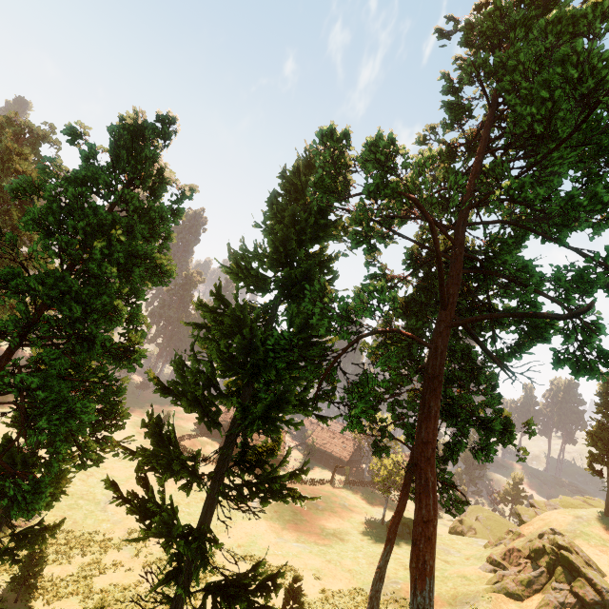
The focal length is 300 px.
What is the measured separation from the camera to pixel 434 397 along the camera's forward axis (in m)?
12.1

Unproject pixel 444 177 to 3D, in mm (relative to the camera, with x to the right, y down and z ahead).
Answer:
(8542, -7731, 18531)

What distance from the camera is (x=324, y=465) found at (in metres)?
75.2

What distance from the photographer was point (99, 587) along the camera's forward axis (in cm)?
2228

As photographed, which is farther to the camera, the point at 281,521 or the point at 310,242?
the point at 281,521

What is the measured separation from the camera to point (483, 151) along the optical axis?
54.0ft

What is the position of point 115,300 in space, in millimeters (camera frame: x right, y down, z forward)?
(-6043, -137, 9742)

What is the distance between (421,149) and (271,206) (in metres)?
8.89

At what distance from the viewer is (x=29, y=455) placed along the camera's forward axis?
16.2 m

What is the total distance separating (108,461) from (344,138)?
5095 centimetres

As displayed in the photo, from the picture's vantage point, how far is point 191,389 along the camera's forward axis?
15375 millimetres

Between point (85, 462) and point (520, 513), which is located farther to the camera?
point (520, 513)

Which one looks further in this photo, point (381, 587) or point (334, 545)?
point (334, 545)

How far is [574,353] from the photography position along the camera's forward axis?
12.7m

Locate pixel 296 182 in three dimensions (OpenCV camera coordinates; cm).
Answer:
(-52, -779, 1941)

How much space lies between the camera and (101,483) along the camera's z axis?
120 feet

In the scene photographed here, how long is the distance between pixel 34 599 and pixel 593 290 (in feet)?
116

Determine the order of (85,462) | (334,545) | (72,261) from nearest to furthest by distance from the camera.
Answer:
1. (72,261)
2. (85,462)
3. (334,545)

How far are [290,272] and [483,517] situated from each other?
56.1 m

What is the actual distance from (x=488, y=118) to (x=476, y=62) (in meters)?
2.87

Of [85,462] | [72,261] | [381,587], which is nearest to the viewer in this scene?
[72,261]

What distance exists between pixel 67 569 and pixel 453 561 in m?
39.2

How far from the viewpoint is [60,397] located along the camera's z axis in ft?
34.5
